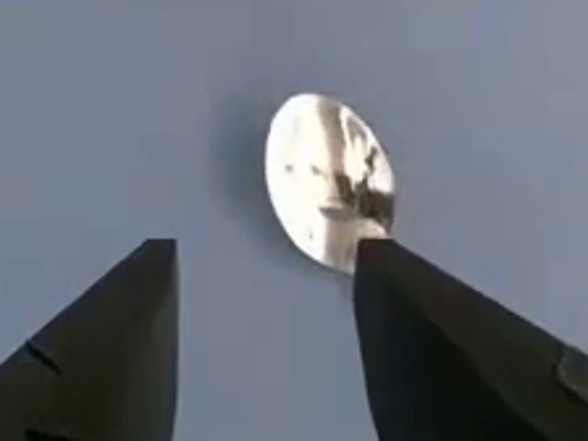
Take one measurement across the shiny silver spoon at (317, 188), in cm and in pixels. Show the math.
Real span ~ 3.2 cm
Edge pixels: (281, 225), (372, 134)
Span in the image = sqrt((372 - 281)**2 + (225 - 134)**2) = 129 px
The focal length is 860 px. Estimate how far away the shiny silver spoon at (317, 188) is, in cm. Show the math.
Depth = focal length * real span / span in the image = 860 * 3.2 / 129 = 21.3 cm
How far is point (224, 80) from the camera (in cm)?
21.7
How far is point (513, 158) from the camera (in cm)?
22.0
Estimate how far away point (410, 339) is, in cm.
8.7
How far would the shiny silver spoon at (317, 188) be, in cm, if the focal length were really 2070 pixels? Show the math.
Depth = focal length * real span / span in the image = 2070 * 3.2 / 129 = 51.3 cm
